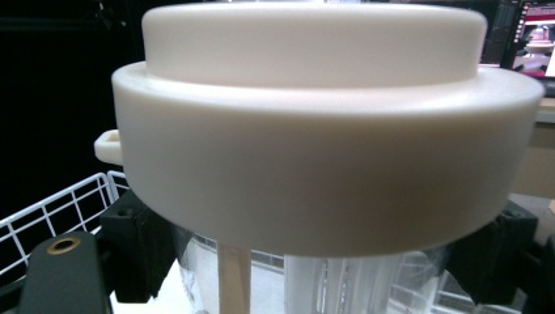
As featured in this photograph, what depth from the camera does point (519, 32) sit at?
146.7 cm

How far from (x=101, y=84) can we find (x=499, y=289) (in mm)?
1375

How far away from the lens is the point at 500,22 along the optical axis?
4.757ft

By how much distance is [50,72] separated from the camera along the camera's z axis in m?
1.001

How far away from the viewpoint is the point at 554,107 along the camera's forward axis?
1132 millimetres

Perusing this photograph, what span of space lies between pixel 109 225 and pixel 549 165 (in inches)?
68.33

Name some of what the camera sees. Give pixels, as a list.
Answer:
- close white lid (314, 131)

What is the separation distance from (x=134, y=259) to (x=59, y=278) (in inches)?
0.70

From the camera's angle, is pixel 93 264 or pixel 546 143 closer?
pixel 93 264

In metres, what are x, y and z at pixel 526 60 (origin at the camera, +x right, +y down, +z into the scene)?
(1.337, -0.518, 1.506)

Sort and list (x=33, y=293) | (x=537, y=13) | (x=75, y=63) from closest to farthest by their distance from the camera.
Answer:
(x=33, y=293)
(x=75, y=63)
(x=537, y=13)

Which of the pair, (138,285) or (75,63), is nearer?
(138,285)

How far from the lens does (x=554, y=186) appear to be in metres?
1.286

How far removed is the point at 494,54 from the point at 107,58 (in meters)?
1.889

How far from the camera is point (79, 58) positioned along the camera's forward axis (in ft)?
3.552

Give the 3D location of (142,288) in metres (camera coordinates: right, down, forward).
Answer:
(-0.036, 0.035, 0.075)

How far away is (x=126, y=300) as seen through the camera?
0.252 feet

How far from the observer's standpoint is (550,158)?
4.105 feet
